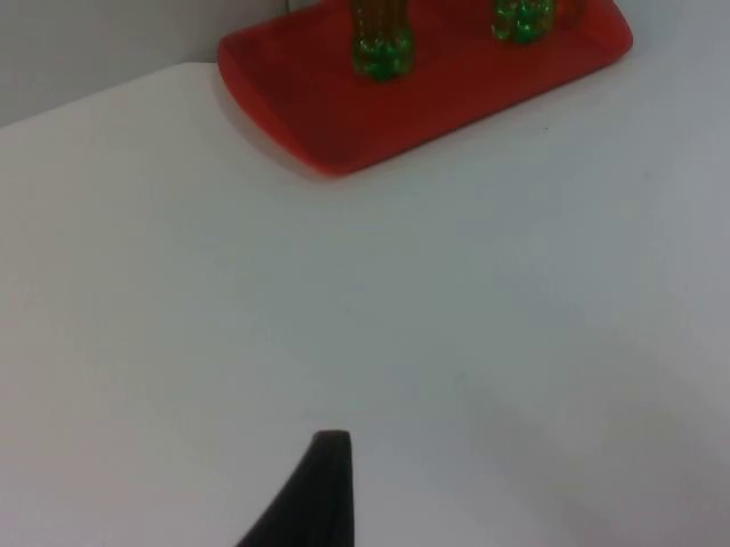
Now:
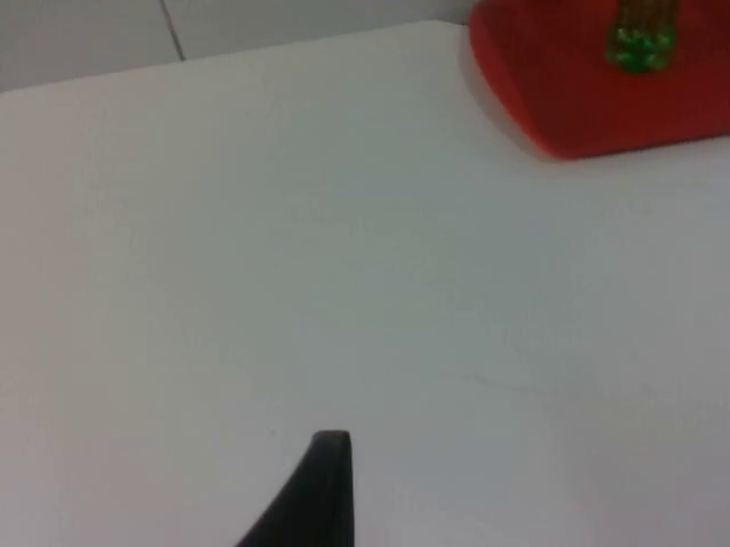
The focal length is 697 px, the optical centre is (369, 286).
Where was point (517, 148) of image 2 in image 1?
[295, 174]
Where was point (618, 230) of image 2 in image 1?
[406, 231]
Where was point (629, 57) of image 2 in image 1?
[375, 66]
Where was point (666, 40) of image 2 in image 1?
[405, 43]
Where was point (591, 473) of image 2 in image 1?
[437, 472]
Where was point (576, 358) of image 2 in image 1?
[398, 364]
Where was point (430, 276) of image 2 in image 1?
[240, 322]
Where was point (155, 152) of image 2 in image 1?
out of view
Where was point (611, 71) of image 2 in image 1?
[364, 81]
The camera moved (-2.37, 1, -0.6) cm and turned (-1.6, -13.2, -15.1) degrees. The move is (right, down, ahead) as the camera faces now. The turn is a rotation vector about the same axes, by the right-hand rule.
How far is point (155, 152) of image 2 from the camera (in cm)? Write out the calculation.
Match in image 1: out of view, so can't triangulate
Depth by eye ≈ 64.4 cm
